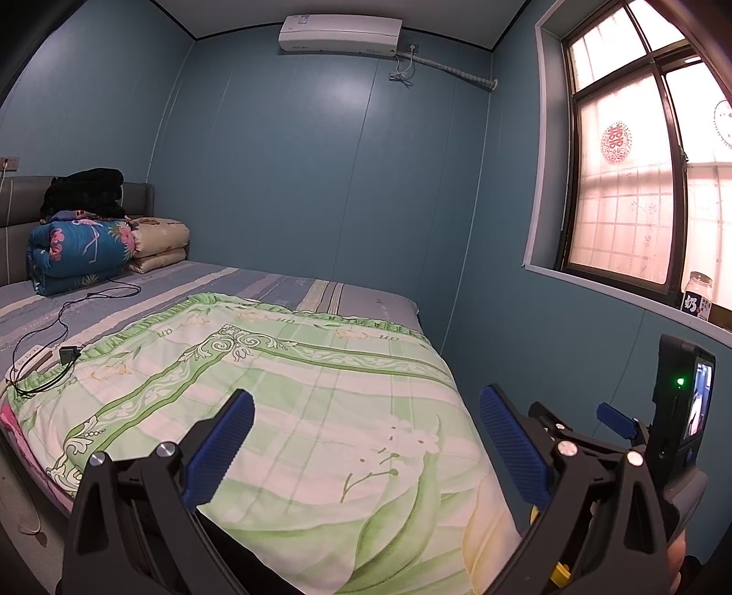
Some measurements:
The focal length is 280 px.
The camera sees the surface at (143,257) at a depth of 52.4 inches.
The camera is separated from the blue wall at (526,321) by 38.4 inches.
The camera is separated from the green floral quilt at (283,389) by 22.3 inches.
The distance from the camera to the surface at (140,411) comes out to 14.2 inches.
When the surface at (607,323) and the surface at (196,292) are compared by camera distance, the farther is the surface at (196,292).
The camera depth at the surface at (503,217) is 51.1 inches.
